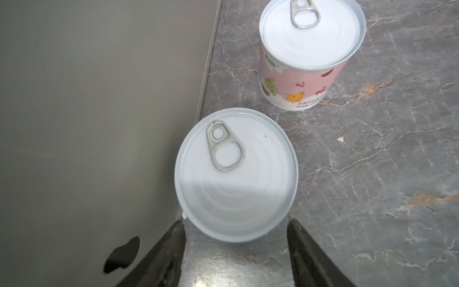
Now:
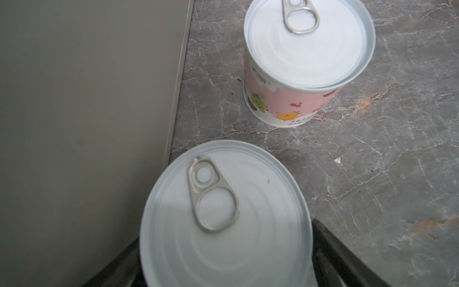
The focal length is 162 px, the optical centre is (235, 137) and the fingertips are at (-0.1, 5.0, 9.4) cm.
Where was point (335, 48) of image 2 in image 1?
[332, 38]
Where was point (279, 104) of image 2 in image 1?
[287, 85]
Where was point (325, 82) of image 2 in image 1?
[324, 63]
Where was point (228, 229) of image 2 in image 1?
[236, 169]
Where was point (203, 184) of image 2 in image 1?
[217, 139]
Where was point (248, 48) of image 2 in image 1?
[262, 40]
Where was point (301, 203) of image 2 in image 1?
[291, 152]
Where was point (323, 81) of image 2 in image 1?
[322, 63]
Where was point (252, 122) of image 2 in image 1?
[266, 106]
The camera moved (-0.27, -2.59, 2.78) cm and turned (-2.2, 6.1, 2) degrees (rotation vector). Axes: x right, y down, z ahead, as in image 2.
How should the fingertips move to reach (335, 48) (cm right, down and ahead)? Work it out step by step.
Same point in image 1: (332, 38)
Lens distortion: small
Without the rotation = (332, 38) rotated by (2.2, -6.1, -2) degrees = (308, 32)
Parallax in x = 308 − 335 = -27 px
Pixels from centre = 308 − 235 = 73 px
Depth = (focal length × move right − pixels from centre × move ahead) ÷ parallax = (162 × (-0.27) − 73 × 2.78) ÷ (-27) = (-43.74 − 202.94) ÷ (-27) = -246.68 ÷ (-27) = 9.1 cm
Right of the camera ≈ 5.6 cm
Down from the camera ≈ -4.7 cm
Offset = (right, down, depth) − fingertips = (5.6, -4.7, 9.1) − (-0.1, 5.0, 9.4) = (5.7, -9.7, -0.3) cm
Is that point where the fingertips would close? no
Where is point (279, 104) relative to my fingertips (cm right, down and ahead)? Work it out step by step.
Same point in image 1: (287, 85)
Lens distortion: small, but non-square pixels can throw off triangulation
Depth by eye ≈ 10.9 cm
Right of the camera = (x − centre x) × depth ÷ focal length = (279 − 235) × 10.9 ÷ 162 = 3.0 cm
Down from the camera = (y − centre y) × depth ÷ focal length = (104 − 137) × 10.9 ÷ 162 = -2.2 cm
Offset = (right, down, depth) − fingertips = (3.0, -2.2, 10.9) − (-0.1, 5.0, 9.4) = (3.1, -7.2, 1.5) cm
Is that point where the fingertips would close? no
